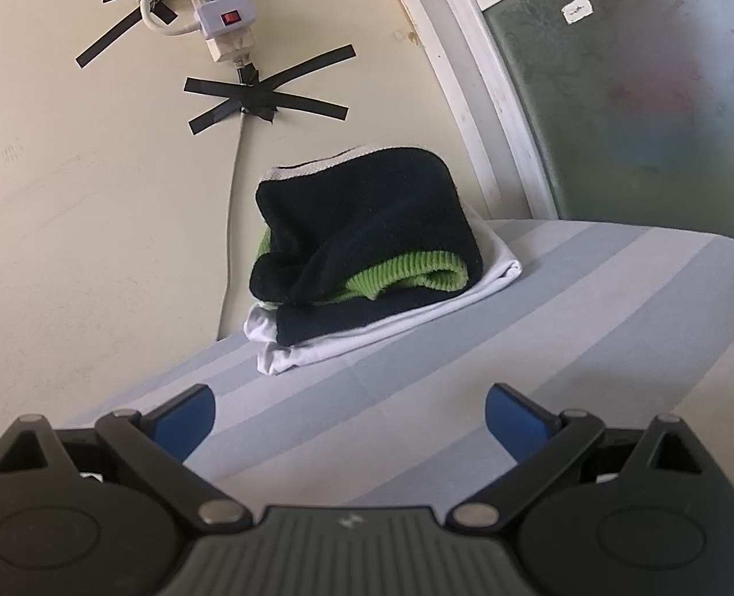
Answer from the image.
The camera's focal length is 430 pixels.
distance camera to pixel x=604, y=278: 0.24 meters.
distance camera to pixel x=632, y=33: 0.28 meters.
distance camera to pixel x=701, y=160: 0.29 meters.
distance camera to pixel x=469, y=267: 0.29 meters.
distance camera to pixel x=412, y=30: 0.47 meters.
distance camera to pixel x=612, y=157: 0.39 meters.
